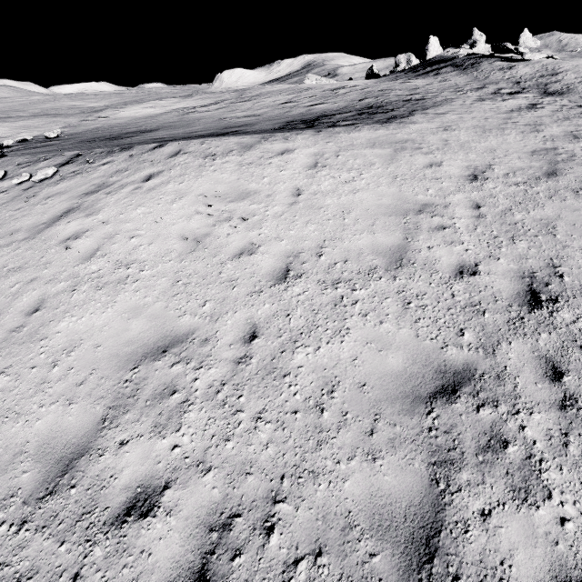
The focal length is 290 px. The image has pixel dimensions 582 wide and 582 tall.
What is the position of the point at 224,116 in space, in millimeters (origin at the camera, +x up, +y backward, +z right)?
(10650, -17797, -4088)

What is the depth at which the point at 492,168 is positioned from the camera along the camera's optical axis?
25.6ft

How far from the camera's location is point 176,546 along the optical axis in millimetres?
2951

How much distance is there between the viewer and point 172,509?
3172 millimetres

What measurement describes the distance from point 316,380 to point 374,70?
239 ft

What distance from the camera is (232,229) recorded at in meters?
6.46

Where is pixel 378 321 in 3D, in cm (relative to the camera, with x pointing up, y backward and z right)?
(-48, -454, 137)

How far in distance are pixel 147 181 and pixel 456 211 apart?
771cm

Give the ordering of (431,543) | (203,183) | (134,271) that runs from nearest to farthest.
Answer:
(431,543) → (134,271) → (203,183)

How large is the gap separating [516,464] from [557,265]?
3.87 meters

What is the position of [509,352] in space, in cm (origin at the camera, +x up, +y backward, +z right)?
(-85, -403, 303)

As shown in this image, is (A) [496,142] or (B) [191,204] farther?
(A) [496,142]

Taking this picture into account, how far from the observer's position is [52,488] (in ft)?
11.3

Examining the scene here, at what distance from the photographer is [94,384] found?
13.9 feet

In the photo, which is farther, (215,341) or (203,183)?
(203,183)

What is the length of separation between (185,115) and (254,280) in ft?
64.4

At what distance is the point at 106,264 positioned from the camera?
19.3 feet

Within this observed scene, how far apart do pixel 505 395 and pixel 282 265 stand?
3863 millimetres

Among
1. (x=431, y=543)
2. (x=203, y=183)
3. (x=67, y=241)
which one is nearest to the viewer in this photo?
(x=431, y=543)

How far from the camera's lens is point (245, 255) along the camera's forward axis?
5840 mm

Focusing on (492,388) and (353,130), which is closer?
(492,388)

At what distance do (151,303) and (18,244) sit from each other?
14.4 ft

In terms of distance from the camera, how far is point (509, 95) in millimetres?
17344
